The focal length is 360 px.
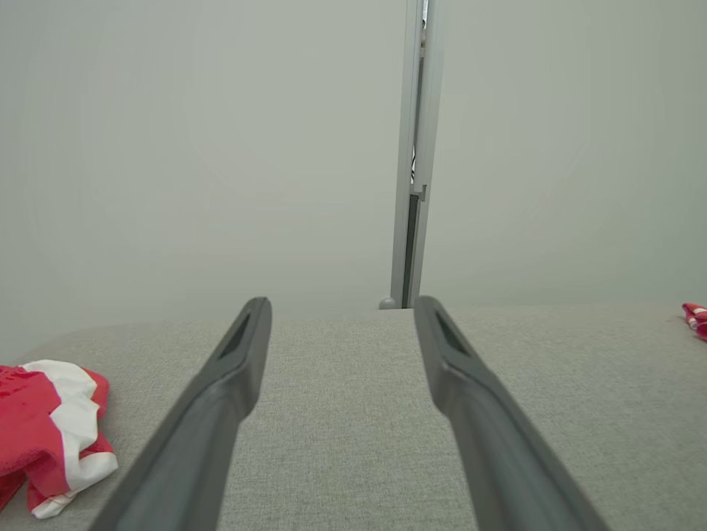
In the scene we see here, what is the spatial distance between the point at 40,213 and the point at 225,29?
51.8cm

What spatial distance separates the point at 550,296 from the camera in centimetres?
89.3

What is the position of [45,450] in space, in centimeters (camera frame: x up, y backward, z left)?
(-11.0, -20.1, 18.3)

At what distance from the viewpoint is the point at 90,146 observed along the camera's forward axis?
686 mm

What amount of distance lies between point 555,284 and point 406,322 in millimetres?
588

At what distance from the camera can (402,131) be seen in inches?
29.45

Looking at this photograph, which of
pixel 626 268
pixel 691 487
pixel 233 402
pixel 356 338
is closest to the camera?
pixel 233 402

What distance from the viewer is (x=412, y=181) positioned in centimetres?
78.5

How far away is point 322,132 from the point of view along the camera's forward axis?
73.2cm

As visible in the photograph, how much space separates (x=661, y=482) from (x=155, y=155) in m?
0.849

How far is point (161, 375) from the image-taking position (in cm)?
35.8

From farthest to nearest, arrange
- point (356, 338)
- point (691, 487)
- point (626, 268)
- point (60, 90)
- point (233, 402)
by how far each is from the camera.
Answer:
1. point (626, 268)
2. point (60, 90)
3. point (356, 338)
4. point (691, 487)
5. point (233, 402)

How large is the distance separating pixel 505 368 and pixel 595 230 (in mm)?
661

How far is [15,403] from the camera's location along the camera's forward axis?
0.280 metres

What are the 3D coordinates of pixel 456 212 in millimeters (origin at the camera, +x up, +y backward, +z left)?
(118, -806, -229)

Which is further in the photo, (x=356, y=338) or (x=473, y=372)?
(x=356, y=338)

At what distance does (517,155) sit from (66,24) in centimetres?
88.6

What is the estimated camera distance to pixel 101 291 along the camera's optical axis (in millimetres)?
782

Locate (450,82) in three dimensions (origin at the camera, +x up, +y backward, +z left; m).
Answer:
(0.360, -0.720, -0.191)

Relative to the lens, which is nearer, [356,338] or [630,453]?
[630,453]

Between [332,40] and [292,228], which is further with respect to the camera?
[292,228]

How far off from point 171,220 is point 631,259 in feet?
3.521

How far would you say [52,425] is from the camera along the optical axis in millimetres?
219
